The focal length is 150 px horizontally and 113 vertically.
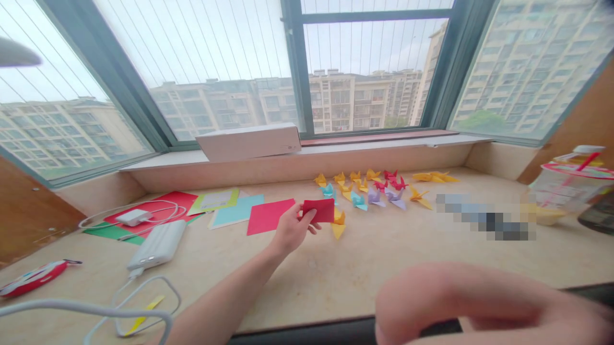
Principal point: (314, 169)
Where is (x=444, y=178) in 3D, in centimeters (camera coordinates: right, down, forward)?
(51.4, 4.8, 60.0)

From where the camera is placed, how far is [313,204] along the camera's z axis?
340mm

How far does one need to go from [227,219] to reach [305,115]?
0.689 m

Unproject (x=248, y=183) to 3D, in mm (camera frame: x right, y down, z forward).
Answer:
(-294, 83, 676)

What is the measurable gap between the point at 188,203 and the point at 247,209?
0.270 meters

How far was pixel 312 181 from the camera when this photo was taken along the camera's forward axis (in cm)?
69.2

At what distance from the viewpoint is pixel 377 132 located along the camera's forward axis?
792 millimetres

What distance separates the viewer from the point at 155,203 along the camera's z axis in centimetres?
58.2

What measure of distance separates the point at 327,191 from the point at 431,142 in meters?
0.531

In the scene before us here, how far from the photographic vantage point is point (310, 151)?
66.8 cm

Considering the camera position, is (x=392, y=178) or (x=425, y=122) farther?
(x=425, y=122)

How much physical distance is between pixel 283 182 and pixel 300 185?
4.03 inches

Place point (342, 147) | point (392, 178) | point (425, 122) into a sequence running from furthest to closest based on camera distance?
point (425, 122) > point (342, 147) > point (392, 178)

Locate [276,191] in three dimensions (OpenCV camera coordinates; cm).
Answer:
(-15.3, 11.7, 61.7)

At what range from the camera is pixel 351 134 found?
0.790 m

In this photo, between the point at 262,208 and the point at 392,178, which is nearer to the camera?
the point at 262,208

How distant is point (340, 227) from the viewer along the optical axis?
0.375 meters

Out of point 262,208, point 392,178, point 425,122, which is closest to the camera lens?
point 262,208

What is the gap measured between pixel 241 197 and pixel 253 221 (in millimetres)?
178

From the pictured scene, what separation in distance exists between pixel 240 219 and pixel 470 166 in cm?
103.3

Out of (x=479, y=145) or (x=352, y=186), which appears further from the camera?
(x=479, y=145)

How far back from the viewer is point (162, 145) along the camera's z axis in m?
0.782

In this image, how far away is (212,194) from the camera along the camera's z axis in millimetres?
606
